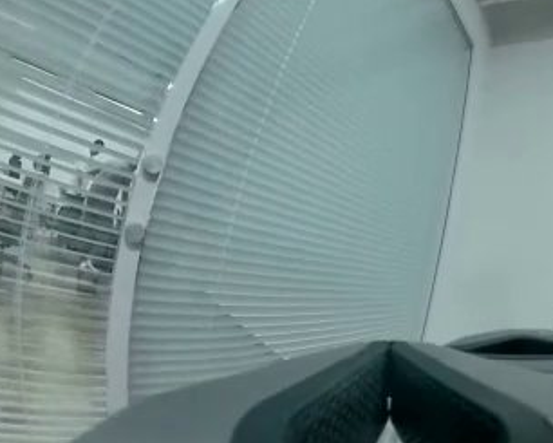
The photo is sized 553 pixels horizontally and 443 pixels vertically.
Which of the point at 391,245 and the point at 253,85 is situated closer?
the point at 253,85

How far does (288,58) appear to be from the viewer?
1.688 feet

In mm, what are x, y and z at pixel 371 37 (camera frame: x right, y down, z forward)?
(213, -495, 613)

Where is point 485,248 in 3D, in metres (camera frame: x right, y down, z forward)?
(0.751, 0.111, 0.800)

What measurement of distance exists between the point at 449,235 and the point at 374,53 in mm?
703

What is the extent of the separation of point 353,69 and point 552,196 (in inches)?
33.92

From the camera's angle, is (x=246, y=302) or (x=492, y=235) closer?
(x=246, y=302)

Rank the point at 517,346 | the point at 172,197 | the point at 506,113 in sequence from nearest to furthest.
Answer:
the point at 517,346 → the point at 172,197 → the point at 506,113

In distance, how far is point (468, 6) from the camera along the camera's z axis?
0.863 metres

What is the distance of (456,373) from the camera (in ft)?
0.204

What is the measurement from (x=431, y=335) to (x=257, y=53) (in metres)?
1.036

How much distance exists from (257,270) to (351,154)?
1.116 feet

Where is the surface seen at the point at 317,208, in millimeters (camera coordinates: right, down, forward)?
(86, -27, 597)

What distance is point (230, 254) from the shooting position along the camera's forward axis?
50.6 cm

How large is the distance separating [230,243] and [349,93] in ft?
1.412

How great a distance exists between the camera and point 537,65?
77.2 centimetres

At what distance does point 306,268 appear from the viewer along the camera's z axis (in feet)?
1.953

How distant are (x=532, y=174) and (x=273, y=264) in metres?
1.007

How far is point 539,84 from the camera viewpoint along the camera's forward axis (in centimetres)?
75.4

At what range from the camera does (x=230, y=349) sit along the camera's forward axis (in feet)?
1.656

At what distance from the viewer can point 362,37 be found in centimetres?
59.7

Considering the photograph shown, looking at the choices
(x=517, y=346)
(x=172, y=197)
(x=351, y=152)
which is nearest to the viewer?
(x=517, y=346)

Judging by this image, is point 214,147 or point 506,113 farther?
point 506,113
